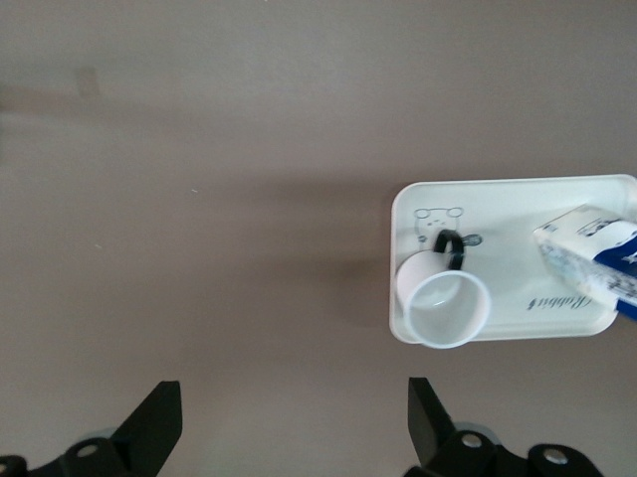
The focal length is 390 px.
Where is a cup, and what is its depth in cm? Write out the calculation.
Position in the image: (445, 300)
Edge pixels: (418, 252), (465, 342)
Apparent span = sqrt((465 - 418)^2 + (342 - 252)^2) = 102 px
Physical span: about 12.1 cm
Distance from the camera = focal length * physical span / apparent span = 390 * 12.1 / 102 = 46.3 cm
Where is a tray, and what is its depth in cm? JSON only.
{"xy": [496, 214], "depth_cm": 47.4}
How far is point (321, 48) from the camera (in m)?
0.417
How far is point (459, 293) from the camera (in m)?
0.505
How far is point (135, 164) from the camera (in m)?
0.453
